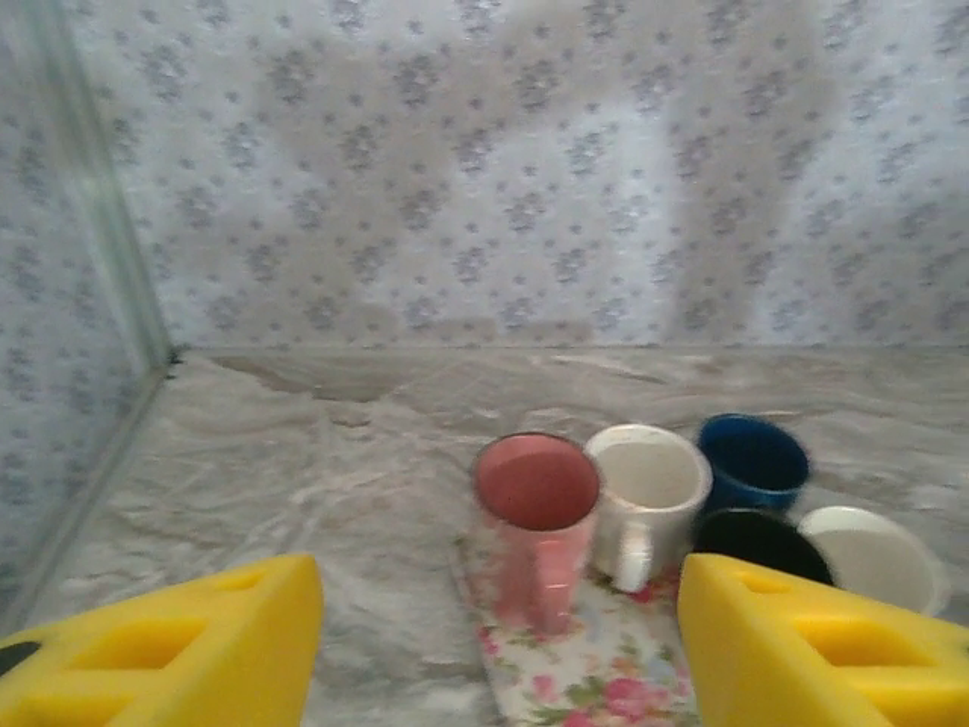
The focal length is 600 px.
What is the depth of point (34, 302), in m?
0.511
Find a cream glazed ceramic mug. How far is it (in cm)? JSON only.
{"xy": [657, 477], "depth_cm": 47.5}
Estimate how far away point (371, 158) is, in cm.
60.2
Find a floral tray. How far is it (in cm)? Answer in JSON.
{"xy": [613, 673], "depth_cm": 40.6}
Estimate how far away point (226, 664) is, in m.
0.063
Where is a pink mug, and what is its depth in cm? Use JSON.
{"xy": [536, 480], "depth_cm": 43.2}
